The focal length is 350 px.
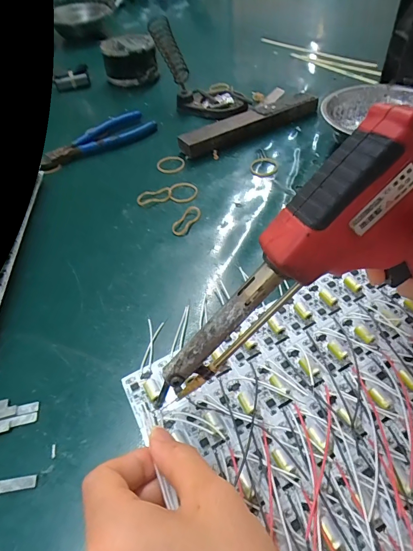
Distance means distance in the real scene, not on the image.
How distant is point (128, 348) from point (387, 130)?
0.647 ft

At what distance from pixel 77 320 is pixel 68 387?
5.3cm

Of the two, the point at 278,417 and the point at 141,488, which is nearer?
the point at 141,488

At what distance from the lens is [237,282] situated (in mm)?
272

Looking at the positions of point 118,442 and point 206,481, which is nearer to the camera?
point 206,481

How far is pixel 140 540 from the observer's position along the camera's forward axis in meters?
0.119

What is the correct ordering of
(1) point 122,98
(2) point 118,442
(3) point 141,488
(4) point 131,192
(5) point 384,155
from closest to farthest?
(5) point 384,155
(3) point 141,488
(2) point 118,442
(4) point 131,192
(1) point 122,98

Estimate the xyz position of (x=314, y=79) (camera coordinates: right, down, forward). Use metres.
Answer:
(0.165, -0.301, 0.533)

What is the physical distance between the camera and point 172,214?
33.5 centimetres

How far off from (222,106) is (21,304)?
0.361 meters

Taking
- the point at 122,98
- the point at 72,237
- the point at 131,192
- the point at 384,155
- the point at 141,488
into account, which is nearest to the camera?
the point at 384,155

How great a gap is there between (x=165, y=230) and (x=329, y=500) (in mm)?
233

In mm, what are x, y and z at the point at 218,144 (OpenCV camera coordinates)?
(14, -151, 398)

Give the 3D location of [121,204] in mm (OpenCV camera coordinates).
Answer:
(-86, -72, 352)

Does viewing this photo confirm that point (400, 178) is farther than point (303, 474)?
No

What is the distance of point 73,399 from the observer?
0.221m

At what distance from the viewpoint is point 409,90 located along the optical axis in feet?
1.260

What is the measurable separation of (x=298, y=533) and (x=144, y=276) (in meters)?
0.197

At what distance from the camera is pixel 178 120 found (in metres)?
0.473

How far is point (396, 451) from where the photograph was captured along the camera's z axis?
18.5 centimetres

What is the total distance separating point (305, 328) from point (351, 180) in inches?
4.95

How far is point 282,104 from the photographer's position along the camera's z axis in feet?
1.401

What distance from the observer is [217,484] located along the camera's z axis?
0.479ft
